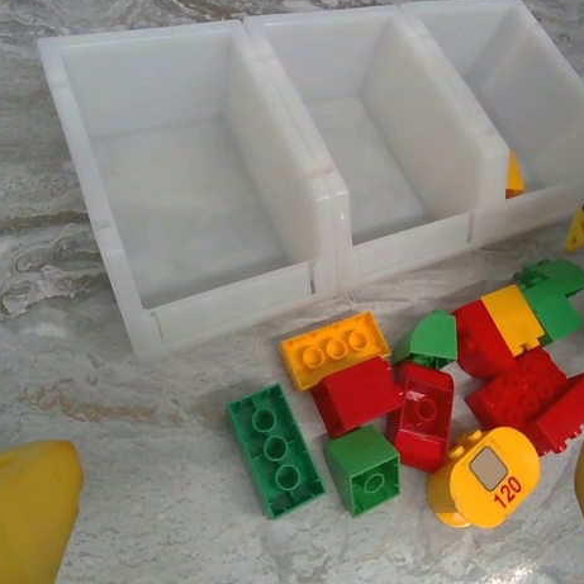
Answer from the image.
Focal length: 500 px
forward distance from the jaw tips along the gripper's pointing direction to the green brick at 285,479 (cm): 12.4
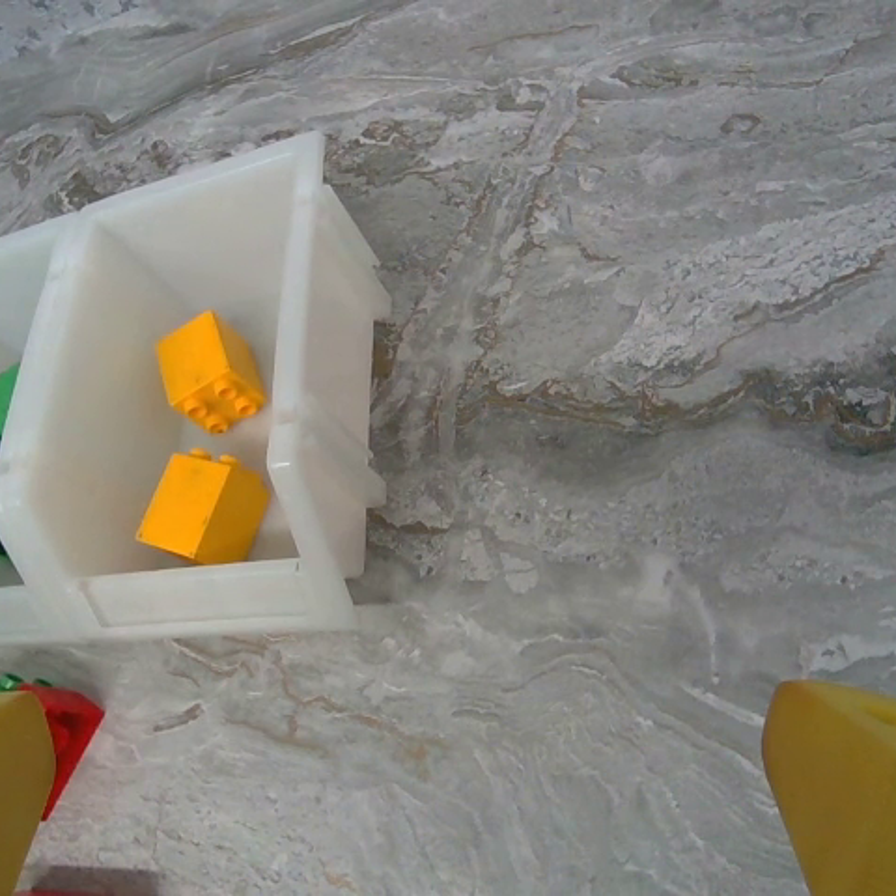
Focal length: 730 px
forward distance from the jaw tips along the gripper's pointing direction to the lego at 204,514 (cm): 17.4
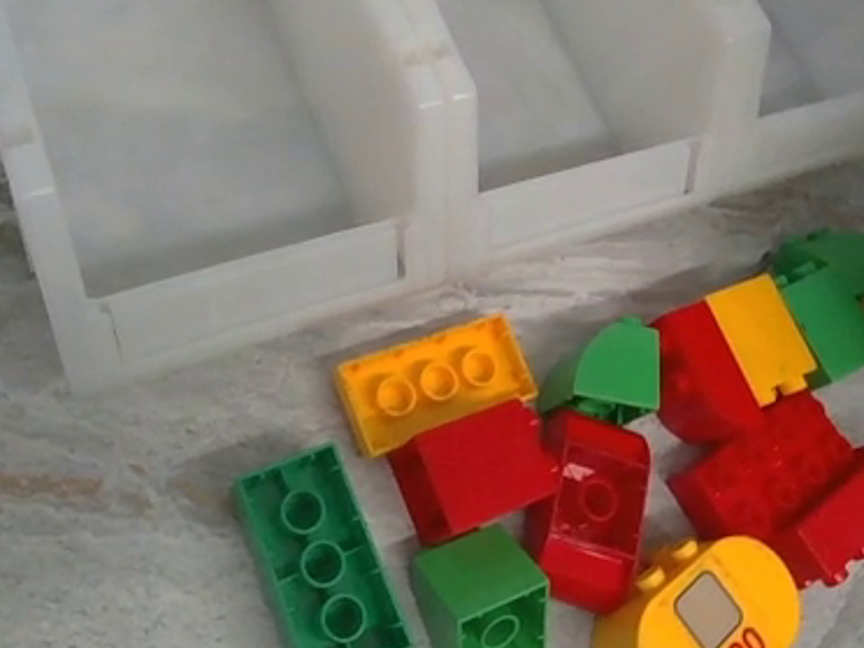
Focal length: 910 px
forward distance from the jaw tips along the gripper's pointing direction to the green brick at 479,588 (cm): 13.0
